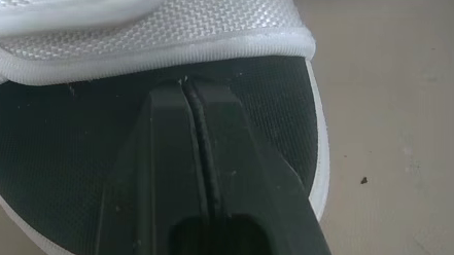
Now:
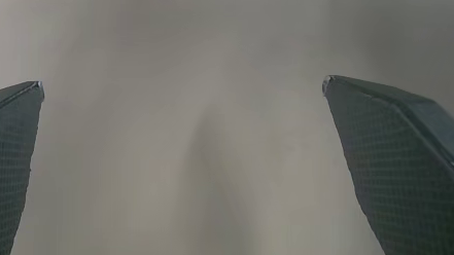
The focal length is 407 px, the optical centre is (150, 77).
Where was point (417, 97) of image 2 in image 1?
on the gripper
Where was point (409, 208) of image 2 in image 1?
on the gripper
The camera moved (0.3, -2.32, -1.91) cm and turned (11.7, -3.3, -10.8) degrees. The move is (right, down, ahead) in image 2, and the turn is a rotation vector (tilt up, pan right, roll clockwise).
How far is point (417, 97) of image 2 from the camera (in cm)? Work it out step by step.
In image 1: it moves with the camera, so can't triangulate
Depth: about 7.4 cm
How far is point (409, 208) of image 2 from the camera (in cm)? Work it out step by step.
In image 1: it moves with the camera, so can't triangulate
Depth: about 6.9 cm
